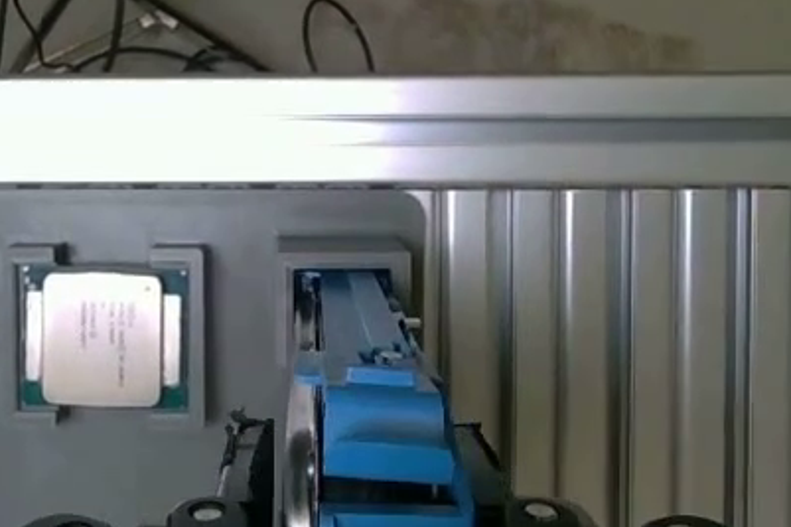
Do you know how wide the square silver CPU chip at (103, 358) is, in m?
About 0.04 metres across.
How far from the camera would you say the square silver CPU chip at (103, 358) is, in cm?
24 centimetres.
